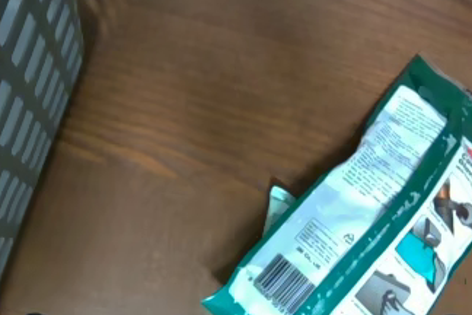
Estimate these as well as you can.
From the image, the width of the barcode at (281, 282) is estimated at four centimetres.
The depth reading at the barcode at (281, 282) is thirty-four centimetres.
